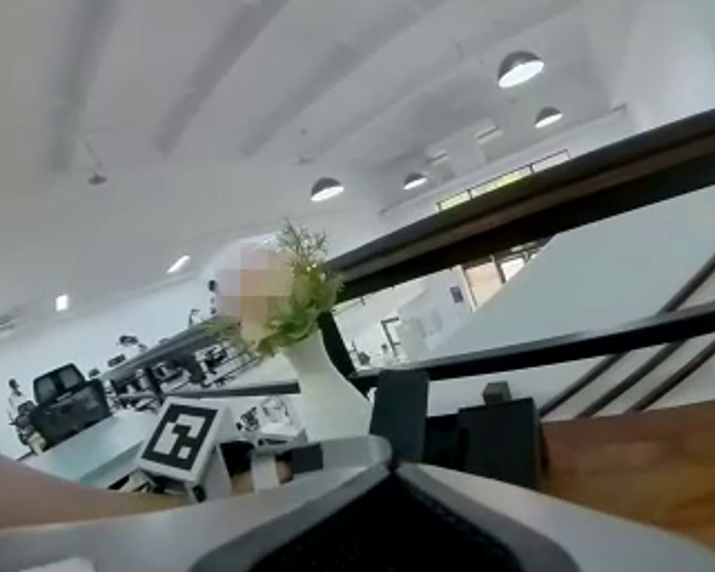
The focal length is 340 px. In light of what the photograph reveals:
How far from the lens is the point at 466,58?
439.5 cm

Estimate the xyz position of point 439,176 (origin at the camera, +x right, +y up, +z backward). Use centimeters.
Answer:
(157.1, 214.6, -630.7)

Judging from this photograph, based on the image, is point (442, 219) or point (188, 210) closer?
point (442, 219)

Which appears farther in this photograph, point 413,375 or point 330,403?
point 330,403

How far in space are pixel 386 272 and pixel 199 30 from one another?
428.6cm

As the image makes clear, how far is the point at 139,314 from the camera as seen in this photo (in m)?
5.425

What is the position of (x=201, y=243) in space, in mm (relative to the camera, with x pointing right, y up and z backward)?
(-2711, 746, -5692)

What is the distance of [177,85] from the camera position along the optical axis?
3855 mm

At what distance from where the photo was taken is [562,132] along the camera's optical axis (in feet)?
16.476

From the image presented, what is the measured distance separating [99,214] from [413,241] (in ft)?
18.932

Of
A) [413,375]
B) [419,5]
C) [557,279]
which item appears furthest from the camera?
[419,5]

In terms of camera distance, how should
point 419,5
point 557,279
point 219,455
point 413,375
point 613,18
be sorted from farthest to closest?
point 419,5 → point 613,18 → point 557,279 → point 413,375 → point 219,455

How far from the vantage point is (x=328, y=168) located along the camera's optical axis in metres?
6.472

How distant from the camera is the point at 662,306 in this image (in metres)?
1.251

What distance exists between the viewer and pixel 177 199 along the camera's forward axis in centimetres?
522.6

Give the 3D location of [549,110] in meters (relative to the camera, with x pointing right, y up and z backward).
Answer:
(3.113, 3.002, -4.776)

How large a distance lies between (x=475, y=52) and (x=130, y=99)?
4.758 m

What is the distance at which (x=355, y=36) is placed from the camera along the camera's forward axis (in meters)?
3.844

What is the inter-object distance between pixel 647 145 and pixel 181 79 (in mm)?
5015

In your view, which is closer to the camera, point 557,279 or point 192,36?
point 557,279

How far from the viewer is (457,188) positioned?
6.327m

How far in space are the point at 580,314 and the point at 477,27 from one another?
432.8 centimetres

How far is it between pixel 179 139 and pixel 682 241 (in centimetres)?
606.0
